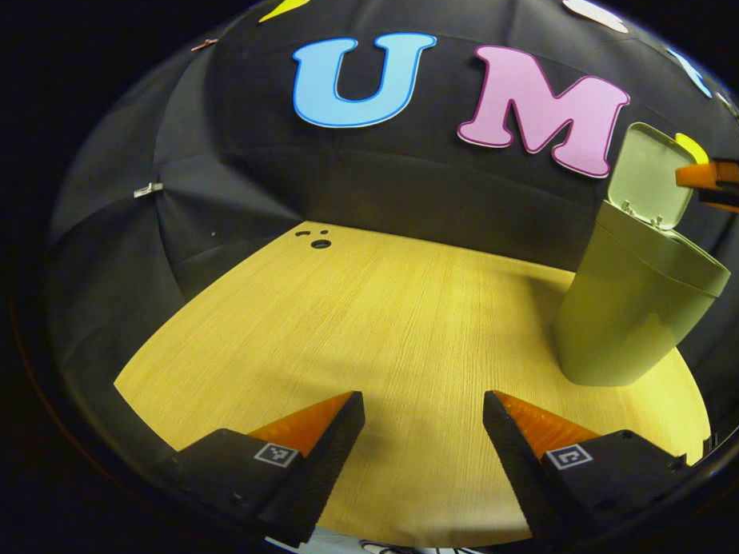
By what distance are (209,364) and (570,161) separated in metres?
0.79

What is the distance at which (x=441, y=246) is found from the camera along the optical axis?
0.69m

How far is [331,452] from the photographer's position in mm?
90

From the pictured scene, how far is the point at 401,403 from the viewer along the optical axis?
11.30 inches

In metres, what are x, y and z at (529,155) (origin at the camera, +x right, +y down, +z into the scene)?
(0.314, -0.297, 0.400)

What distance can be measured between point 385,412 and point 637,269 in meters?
0.35

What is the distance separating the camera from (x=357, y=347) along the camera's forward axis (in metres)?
0.38

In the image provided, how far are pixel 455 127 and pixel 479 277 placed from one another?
39.2 centimetres

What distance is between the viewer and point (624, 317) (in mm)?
178

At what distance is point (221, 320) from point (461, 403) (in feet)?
1.38

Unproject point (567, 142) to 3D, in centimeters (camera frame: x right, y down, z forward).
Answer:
(38.0, -32.6, 33.5)

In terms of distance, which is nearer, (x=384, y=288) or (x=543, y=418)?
(x=543, y=418)

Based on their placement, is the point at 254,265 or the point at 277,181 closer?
the point at 254,265

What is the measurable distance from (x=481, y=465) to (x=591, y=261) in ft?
1.18

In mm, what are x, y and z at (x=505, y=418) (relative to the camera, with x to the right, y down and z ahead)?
(65, 83, 98)

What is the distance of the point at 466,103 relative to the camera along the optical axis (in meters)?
0.38

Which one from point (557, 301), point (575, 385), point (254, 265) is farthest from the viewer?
point (254, 265)

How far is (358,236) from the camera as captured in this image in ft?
2.40

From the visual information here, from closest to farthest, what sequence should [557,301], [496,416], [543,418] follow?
[543,418]
[496,416]
[557,301]

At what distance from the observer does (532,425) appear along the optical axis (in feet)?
0.28

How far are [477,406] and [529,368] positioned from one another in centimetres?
12.1

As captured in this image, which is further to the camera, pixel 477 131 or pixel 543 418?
pixel 477 131

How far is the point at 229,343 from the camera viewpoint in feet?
1.20
